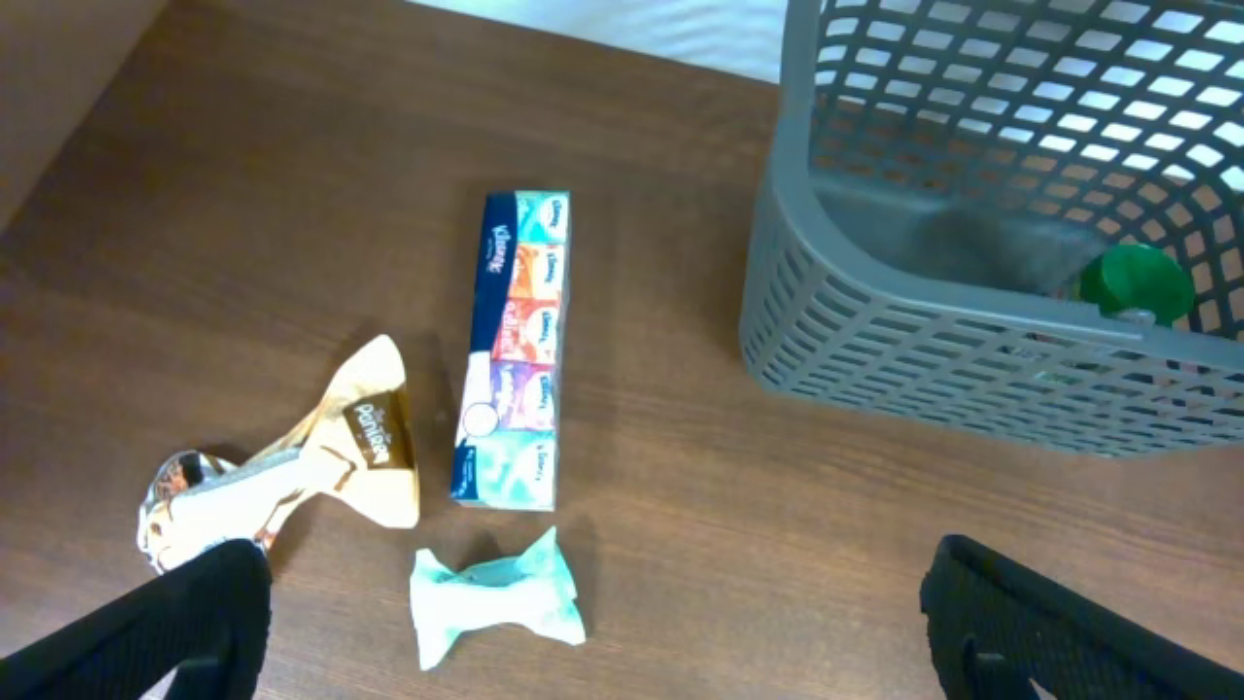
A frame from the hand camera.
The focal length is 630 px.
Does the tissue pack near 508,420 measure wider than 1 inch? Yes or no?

Yes.

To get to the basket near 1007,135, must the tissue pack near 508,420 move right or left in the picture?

right

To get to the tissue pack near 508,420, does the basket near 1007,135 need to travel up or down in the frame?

down

